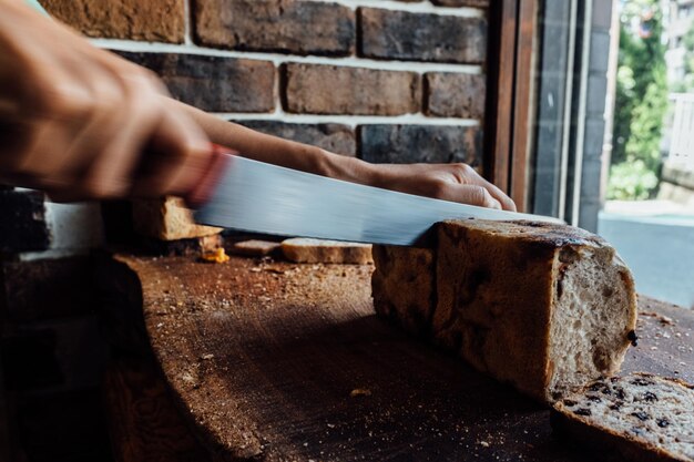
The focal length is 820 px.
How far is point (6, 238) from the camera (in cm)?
77.2
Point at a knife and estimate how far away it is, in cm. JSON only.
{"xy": [320, 206], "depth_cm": 51.6}
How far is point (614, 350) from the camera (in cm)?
53.3
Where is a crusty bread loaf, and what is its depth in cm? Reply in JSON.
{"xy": [522, 301], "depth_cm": 51.3}
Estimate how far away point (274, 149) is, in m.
0.68
